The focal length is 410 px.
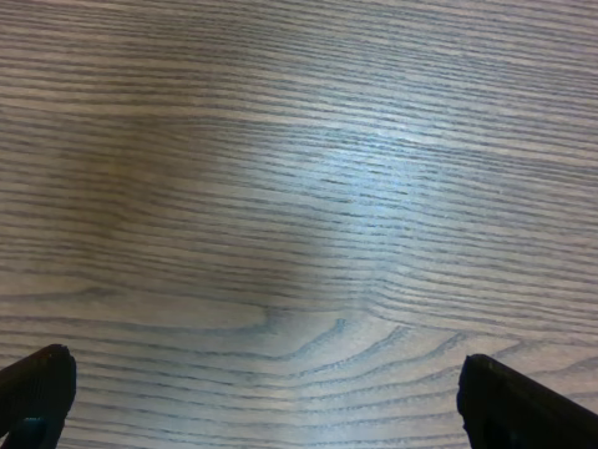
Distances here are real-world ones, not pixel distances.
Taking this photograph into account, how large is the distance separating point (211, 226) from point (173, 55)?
0.260 feet

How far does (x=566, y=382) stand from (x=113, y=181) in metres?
0.250

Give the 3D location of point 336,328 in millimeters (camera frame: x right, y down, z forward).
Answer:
(19, 52, 203)

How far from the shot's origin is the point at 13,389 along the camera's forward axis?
69mm

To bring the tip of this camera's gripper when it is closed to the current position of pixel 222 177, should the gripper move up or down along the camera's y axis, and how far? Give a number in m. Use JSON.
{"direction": "up", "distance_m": 0.056}

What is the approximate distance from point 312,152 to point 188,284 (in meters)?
0.086

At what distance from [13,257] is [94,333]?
2.08 inches

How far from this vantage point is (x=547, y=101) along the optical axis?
199mm

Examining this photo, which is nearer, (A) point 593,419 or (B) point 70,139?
(A) point 593,419

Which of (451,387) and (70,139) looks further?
(451,387)

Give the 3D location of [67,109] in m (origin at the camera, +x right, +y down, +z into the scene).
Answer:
(-0.105, -0.053, 0.176)

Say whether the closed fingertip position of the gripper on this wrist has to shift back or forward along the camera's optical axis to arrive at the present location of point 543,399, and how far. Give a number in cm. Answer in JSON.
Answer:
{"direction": "back", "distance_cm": 2.2}

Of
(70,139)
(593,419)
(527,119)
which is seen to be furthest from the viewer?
(527,119)

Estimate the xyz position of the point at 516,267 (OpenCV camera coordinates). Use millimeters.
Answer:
(108, 21, 208)

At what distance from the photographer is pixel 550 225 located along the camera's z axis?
0.207 meters

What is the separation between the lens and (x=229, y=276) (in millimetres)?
194

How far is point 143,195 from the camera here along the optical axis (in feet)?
0.606

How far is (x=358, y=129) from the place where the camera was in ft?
0.627

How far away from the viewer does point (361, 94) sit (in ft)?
0.621

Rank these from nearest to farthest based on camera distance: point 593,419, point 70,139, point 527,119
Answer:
point 593,419 → point 70,139 → point 527,119

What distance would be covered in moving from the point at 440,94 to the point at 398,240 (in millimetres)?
71

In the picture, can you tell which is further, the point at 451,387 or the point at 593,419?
the point at 451,387

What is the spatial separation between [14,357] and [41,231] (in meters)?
0.065

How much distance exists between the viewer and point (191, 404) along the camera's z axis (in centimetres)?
20.1

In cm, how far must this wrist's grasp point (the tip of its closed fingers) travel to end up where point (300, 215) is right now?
10.6

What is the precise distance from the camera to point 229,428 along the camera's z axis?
20.4cm

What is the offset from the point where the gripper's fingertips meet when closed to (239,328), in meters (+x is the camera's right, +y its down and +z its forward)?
(-0.021, 0.017, 0.103)
